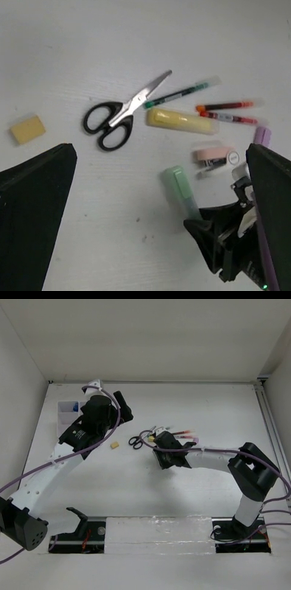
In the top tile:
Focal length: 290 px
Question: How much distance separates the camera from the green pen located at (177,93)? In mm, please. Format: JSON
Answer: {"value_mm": 434}

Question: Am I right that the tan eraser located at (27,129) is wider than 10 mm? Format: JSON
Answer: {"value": true}

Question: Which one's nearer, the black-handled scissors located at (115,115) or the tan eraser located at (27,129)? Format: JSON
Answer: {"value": "tan eraser"}

